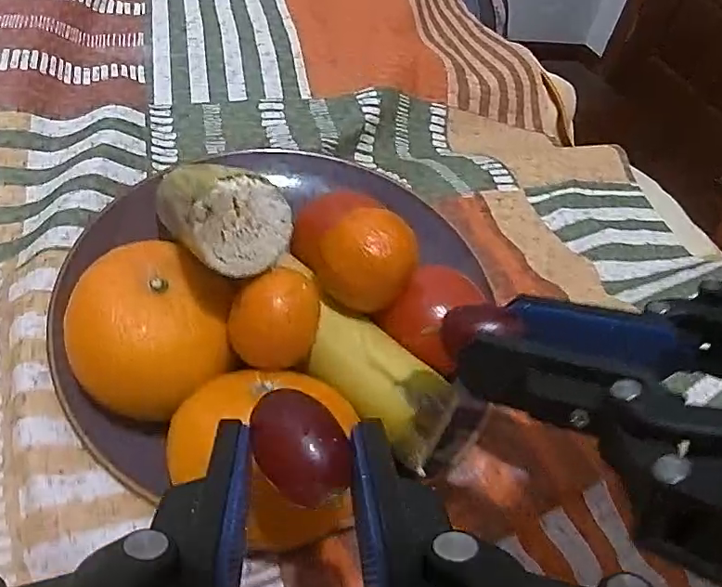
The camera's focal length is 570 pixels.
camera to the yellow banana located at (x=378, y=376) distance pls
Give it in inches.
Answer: 7.6 inches
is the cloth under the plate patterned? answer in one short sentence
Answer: yes, the cloth has a pattern on it.
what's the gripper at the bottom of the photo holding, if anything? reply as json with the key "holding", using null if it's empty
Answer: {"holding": "a shiny dark red oval object"}
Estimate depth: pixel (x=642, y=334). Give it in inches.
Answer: 5.6 inches
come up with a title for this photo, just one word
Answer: fruit
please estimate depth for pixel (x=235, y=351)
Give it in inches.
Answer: 7.3 inches
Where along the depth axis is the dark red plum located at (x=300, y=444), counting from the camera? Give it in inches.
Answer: 4.4 inches
